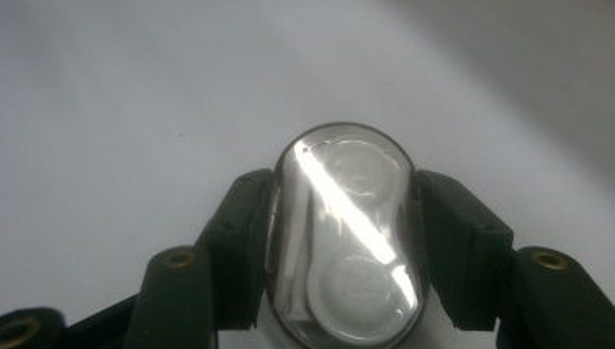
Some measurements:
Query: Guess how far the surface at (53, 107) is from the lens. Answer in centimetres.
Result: 13.0 cm.
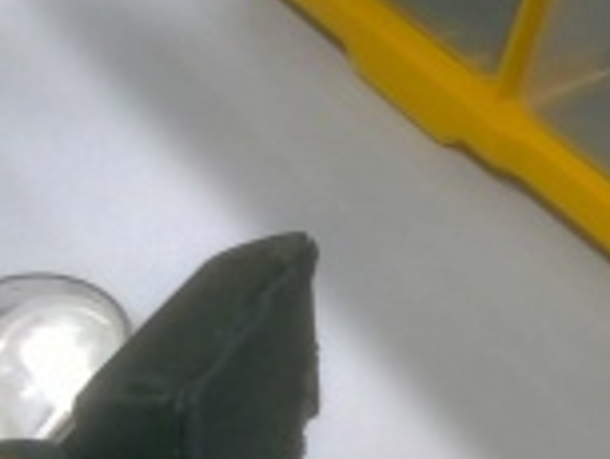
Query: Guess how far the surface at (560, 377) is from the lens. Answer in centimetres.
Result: 23.8 cm.
